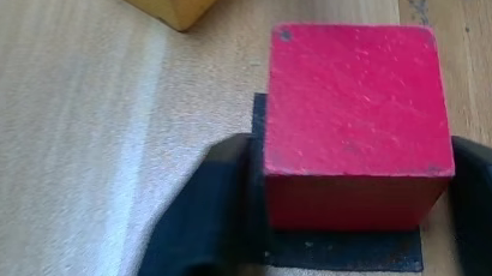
To move the red block seen at [359, 159] farther from the middle of the picture, which way would it have to go, left or right?
Answer:
Right
With pixel x increasing to the right, is the red block seen at [359, 159]'s x-coordinate minus the image centre's x negative or positive?
Answer:
Positive
